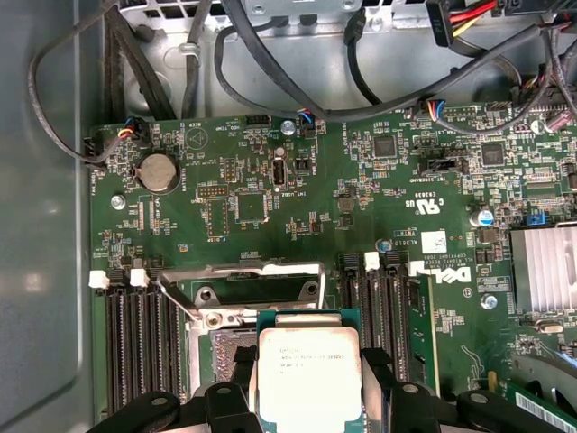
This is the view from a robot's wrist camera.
Estimate depth: the green motherboard near <297, 199>. Round it.
Answer: 19 centimeters
I need to know if the finned heat sink near <545, 271> is closer than 28 centimeters to the camera. Write 1 for yes and 0 for no.
Answer: 1
Depth estimate for the cpu cover near <206, 296>, please. Round it.
Answer: 19 centimeters
At what distance from the camera does the spot at pixel <85, 283> appear? Round it.
Answer: 19 centimeters
What's the camera's distance to the spot at pixel <426, 224>? Round it.
Answer: 19 centimeters
Find the distance between the spot at pixel <88, 171> and the camera. Round it.
Answer: 20 centimeters
Measure how far the finned heat sink near <545, 271> and the cpu cover near <206, 296> are from each other. Round it.
Answer: 17 centimeters
